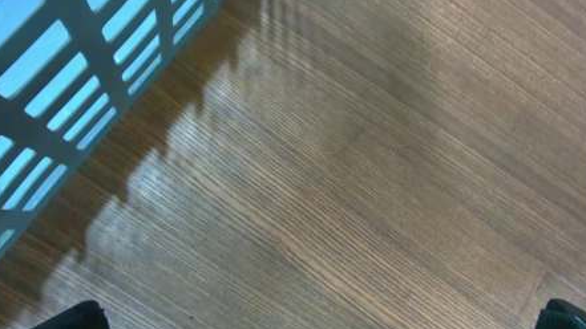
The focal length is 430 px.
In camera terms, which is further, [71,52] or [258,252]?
[258,252]

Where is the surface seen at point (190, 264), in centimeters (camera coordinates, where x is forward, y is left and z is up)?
(26.3, 6.1, -6.0)

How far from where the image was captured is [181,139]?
0.913ft

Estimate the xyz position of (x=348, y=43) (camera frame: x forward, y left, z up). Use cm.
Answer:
(30.7, -4.0, 8.7)

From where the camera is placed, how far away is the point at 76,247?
0.846 ft

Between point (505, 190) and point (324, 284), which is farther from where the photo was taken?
point (505, 190)

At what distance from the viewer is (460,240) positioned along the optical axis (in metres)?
0.286

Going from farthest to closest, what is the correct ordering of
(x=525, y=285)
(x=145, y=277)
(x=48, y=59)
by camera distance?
(x=525, y=285), (x=145, y=277), (x=48, y=59)

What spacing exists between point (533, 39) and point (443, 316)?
226mm

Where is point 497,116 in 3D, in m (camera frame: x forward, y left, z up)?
(0.310, -0.152, 0.036)

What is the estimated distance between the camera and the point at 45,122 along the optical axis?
0.165m

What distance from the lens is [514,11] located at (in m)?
0.331

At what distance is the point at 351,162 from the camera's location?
288 mm

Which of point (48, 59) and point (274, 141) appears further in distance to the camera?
point (274, 141)

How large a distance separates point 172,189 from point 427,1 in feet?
0.755

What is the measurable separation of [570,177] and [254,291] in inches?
9.65

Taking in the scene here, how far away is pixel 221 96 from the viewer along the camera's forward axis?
0.287 meters

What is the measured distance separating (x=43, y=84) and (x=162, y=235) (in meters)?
0.137

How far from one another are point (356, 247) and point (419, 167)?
0.071m

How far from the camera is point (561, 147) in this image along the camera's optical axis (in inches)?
12.26

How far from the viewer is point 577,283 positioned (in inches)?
11.42

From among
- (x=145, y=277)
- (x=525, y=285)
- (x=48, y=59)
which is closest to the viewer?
(x=48, y=59)

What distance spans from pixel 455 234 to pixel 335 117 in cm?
11.4
